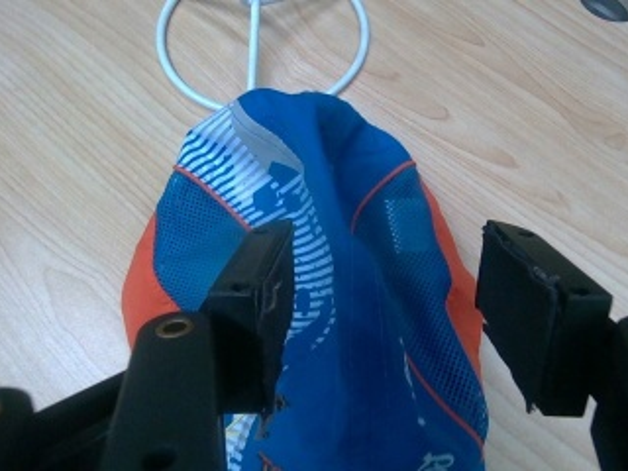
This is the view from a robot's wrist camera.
Operator: Tell me the distance between the camera and the raised blue crown seen at x=362, y=295. Answer in centimeters. Return JSON.
Robot: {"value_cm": 13.9}
Operator: Please determine how far apart the point at x=260, y=118 and the raised blue crown seen at x=362, y=295 are. Answer in centimeters. Return JSON.
Robot: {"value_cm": 8.3}
Operator: Which object lies further away from the lens, the point at x=242, y=154 or the point at x=515, y=120? Return JSON.
Robot: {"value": "point at x=515, y=120"}
